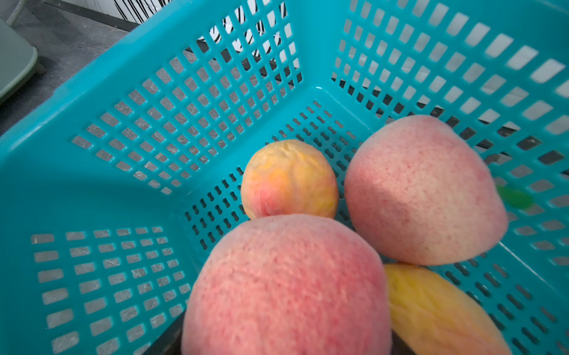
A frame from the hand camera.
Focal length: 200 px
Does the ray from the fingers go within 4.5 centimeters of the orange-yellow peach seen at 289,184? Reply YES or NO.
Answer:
YES.
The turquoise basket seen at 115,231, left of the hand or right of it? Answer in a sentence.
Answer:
Compared with the jaws, the turquoise basket seen at 115,231 is off to the left.
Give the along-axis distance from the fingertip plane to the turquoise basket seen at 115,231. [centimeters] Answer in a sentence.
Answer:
Only counting the approach direction, the turquoise basket seen at 115,231 is forward of the fingertip plane by 4.3 centimeters.
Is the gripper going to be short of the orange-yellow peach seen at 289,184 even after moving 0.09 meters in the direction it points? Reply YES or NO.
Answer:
NO.
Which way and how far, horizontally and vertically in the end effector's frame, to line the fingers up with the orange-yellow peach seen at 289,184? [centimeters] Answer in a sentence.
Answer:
The alignment correction needed for the orange-yellow peach seen at 289,184 in the tool frame is 0.6 centimeters to the right and 2.9 centimeters up.
